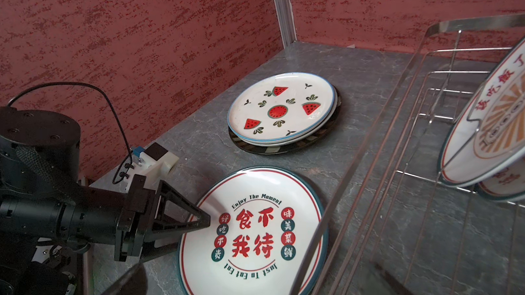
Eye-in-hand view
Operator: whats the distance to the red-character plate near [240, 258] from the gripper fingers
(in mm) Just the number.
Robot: 199
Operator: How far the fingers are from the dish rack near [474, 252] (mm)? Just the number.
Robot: 253
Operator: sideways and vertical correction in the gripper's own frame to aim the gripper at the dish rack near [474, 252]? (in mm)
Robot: right: 221; down: 91
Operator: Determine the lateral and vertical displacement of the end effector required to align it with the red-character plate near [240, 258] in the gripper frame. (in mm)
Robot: left: 11; down: 150
